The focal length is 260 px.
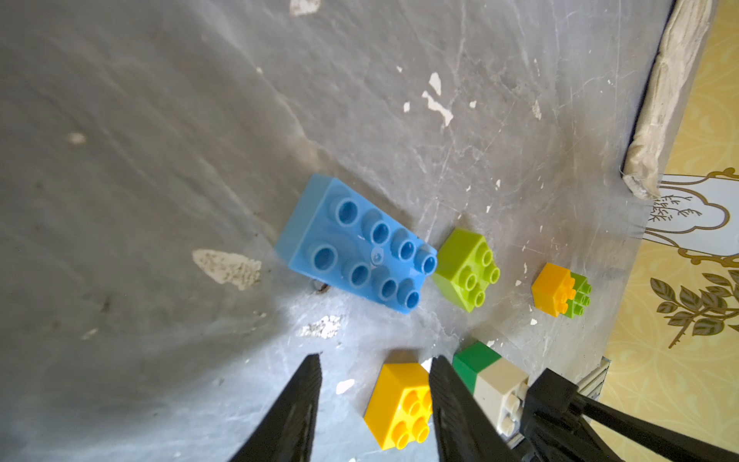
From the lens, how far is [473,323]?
0.631ft

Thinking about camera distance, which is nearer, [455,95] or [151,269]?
[151,269]

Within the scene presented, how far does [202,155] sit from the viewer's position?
78 millimetres

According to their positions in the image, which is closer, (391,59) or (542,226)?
(391,59)

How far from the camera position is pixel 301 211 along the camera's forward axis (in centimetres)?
9.2

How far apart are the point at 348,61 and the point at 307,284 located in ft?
0.277

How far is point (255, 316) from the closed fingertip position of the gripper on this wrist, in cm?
4.8

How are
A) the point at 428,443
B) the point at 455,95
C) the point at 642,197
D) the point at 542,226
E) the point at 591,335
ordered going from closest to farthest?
the point at 455,95 < the point at 428,443 < the point at 542,226 < the point at 642,197 < the point at 591,335

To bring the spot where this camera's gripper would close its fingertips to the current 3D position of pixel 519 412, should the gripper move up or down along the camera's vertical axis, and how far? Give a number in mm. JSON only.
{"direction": "down", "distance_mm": 65}

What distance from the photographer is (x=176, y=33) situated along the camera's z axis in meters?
0.070

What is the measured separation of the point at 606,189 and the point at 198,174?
40.1cm

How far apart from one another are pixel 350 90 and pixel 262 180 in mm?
47

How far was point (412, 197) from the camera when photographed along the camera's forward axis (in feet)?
0.430

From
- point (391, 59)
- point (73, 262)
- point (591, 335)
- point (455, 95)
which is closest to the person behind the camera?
point (73, 262)

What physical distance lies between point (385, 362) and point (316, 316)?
0.058 m

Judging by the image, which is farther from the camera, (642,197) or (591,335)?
(591,335)

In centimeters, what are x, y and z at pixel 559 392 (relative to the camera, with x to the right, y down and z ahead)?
(11.9, 9.9, 16.3)

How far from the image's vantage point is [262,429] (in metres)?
0.062

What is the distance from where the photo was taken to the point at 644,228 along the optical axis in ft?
1.546

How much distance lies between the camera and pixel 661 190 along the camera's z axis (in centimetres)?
50.6

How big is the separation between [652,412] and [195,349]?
0.793 meters

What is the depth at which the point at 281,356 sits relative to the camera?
4.26 inches

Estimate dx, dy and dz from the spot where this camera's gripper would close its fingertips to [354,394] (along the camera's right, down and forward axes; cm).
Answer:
(-0.9, 3.4, 4.2)

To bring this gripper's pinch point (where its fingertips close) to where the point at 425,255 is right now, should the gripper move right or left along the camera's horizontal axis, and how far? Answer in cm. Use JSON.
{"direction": "right", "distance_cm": 2.3}

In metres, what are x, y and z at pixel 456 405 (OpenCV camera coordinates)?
(0.023, 0.046, 0.070)

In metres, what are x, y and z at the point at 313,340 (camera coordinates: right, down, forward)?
(-0.026, 0.048, 0.116)

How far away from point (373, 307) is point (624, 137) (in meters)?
0.365
